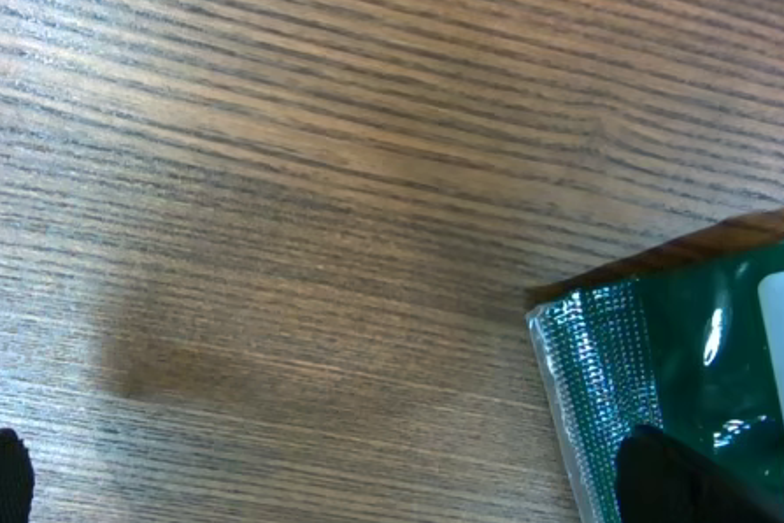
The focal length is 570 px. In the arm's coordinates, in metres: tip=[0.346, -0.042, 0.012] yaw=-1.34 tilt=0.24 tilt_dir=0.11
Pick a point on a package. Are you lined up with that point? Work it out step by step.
Package: at (725, 351)
Spot straight below the gripper: (320, 394)
Offset right in the picture ≈ 0.076 m
Offset up in the picture ≈ 0.015 m
Picture right, in the arm's axes = (cos(yaw), sin(yaw)) = (cos(-1.34), sin(-1.34)) = (0.229, -0.973)
Picture up, in the arm's axes = (-sin(yaw), cos(yaw)) = (0.973, 0.229)
Move = offset right · picture right + offset up · picture up = 0.076 · (0.229, -0.973) + 0.015 · (0.973, 0.229) = (0.032, -0.071) m
Target = tip + move = (0.346, -0.042) + (0.032, -0.071) = (0.378, -0.113) m
Distance to move = √(0.032² + (-0.071)²) = 0.078 m
Lined up (within 0.02 m)? 0.078 ≥ 0.02, so no
